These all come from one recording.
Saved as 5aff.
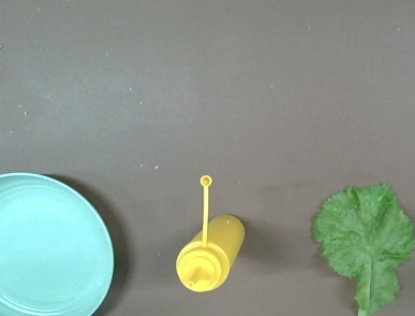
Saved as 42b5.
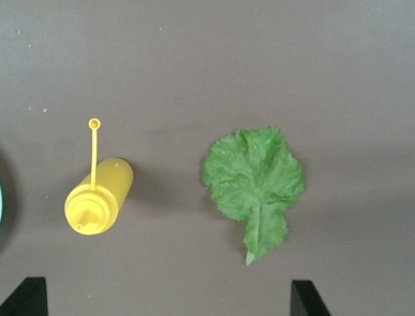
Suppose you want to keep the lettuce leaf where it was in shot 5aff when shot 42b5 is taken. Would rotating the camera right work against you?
yes
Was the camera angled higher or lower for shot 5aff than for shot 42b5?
higher
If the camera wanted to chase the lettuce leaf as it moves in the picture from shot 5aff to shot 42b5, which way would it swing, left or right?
left
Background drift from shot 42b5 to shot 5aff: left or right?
right
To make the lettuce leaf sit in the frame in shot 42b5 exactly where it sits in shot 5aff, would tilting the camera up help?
yes
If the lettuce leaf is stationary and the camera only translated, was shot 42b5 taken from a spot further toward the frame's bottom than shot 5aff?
yes
